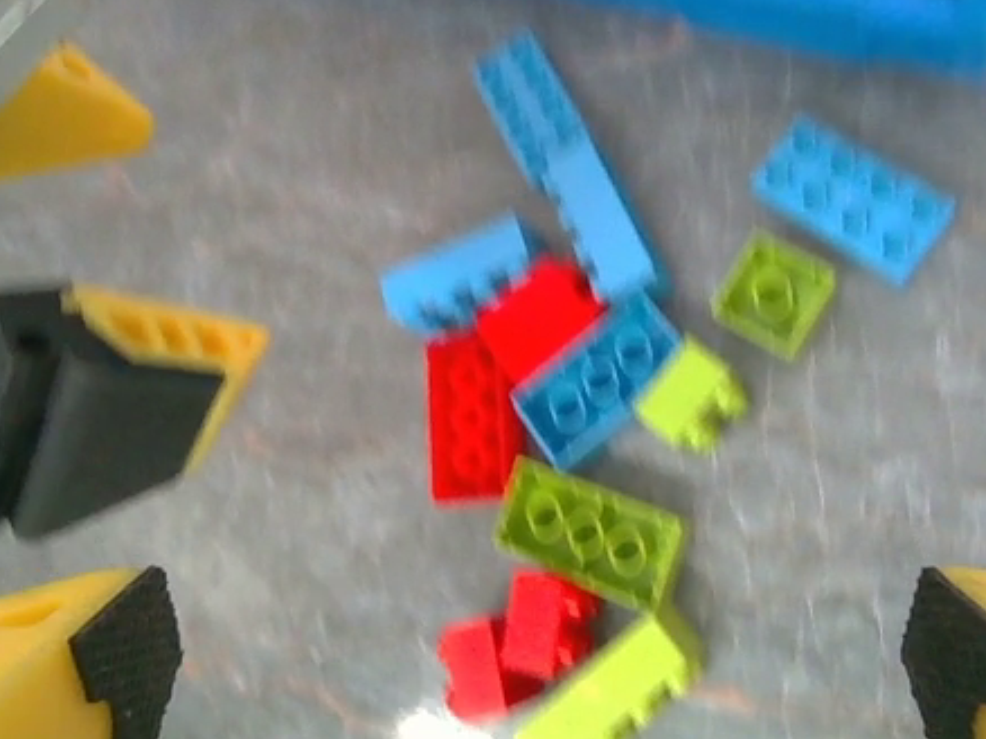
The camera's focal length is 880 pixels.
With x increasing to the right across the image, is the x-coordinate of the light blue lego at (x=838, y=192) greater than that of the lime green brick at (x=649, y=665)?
yes

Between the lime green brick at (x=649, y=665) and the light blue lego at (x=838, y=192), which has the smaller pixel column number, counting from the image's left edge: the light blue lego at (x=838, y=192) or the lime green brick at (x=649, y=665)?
the lime green brick

